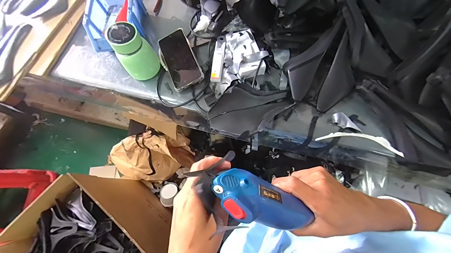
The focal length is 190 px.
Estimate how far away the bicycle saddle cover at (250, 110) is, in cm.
41.2
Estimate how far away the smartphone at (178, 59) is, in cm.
47.4
